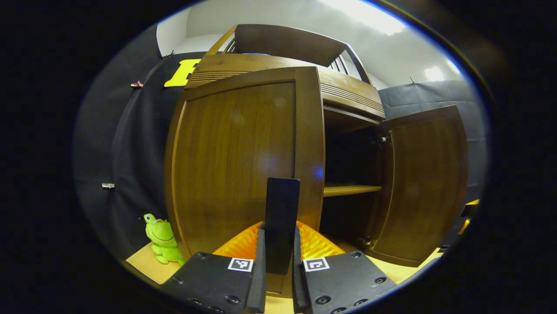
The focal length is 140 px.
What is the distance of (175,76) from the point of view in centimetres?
58.9

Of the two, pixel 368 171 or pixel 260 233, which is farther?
pixel 368 171

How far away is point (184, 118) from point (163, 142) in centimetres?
56.4

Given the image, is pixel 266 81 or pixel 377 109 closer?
pixel 266 81

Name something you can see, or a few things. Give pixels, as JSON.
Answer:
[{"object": "green plush toy", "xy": [162, 240]}]

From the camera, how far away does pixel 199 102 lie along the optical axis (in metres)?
0.20

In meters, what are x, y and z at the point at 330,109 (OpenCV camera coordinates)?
(0.131, -0.137, 0.305)

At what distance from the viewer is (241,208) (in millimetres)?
170

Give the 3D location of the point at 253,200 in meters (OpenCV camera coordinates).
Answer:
(-0.030, 0.059, 0.166)

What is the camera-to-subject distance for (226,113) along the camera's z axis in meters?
0.18

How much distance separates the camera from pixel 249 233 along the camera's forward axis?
108 millimetres

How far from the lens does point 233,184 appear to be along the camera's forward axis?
17.3 centimetres

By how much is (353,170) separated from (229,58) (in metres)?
0.60

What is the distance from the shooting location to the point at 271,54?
622 millimetres

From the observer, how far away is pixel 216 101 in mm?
190

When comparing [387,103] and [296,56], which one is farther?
[387,103]

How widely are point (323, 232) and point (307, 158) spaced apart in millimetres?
586

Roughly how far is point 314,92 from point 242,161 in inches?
5.55
